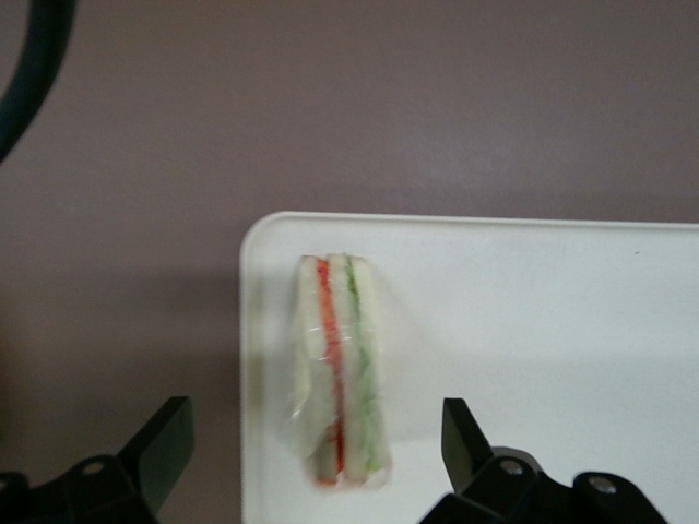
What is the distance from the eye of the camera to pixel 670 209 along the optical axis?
0.964 ft

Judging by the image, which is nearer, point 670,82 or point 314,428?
point 314,428

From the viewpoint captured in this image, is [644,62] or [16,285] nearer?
[644,62]

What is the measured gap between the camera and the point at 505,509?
89mm

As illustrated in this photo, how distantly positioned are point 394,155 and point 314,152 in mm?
57

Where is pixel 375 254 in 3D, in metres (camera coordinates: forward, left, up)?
(0.301, -0.016, 0.009)

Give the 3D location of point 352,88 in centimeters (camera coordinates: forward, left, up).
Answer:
(29.2, 0.0, 12.4)

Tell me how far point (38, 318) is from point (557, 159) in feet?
1.290

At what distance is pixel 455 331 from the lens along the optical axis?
0.305m

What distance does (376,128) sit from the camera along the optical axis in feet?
0.964

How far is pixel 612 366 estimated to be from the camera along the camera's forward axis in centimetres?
30.6

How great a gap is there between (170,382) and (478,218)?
255 millimetres

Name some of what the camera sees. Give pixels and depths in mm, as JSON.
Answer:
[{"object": "sandwich", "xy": [340, 359], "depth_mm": 251}]

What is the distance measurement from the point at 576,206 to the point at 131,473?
299mm

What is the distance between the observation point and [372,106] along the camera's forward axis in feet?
0.960

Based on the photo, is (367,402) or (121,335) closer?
(367,402)

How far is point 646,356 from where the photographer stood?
0.304m

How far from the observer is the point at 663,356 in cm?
30.4
